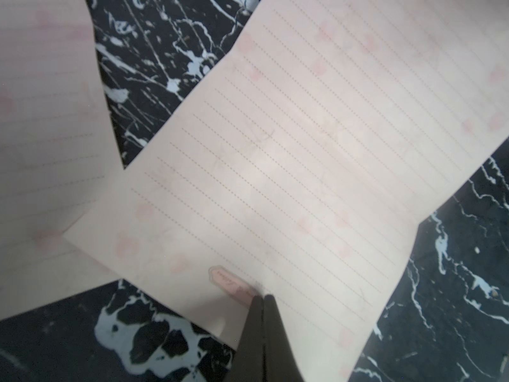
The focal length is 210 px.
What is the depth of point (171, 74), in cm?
9.8
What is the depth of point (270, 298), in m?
0.089
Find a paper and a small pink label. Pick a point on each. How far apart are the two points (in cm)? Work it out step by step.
Paper: pixel (357, 104), depth ≈ 11.2 cm
Small pink label: pixel (223, 279), depth ≈ 9.4 cm
Difference in the image plane ≈ 10.3 cm
Depth difference = 11.2 − 9.4 = 1.8 cm
Distance = √(difference in the image plane² + depth difference²) = √(10.3² + 1.8²) = 10.5 cm
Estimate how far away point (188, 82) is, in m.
0.099
